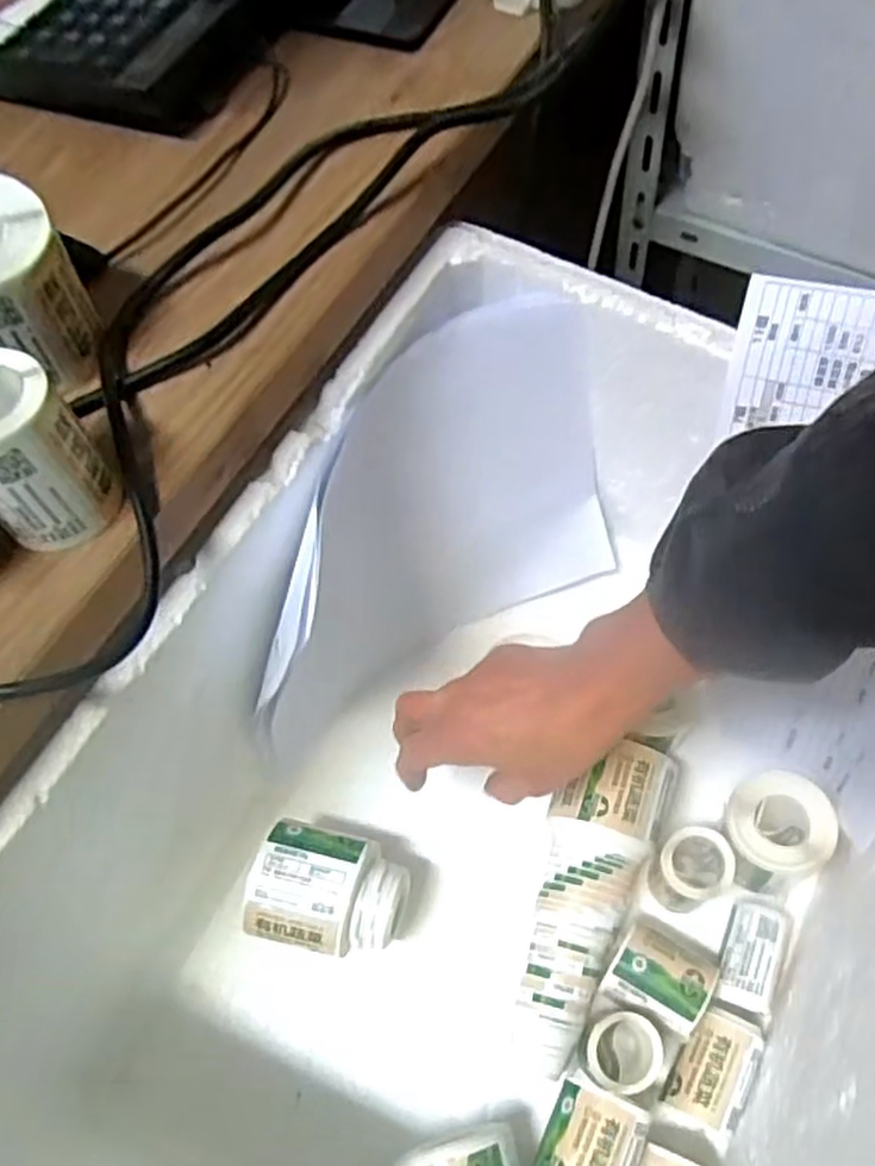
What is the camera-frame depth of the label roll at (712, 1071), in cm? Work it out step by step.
Opposite edges: (741, 1017), (692, 1128)
Physical size parallel to the image plane ≈ 7.1 cm
Size in pixels = sqrt((741 - 692)^2 + (1128 - 1017)^2) = 121 px
Focal length ≈ 810 px
Depth = focal length * physical size / size in pixels = 810 * 7.1 / 121 = 47.5 cm
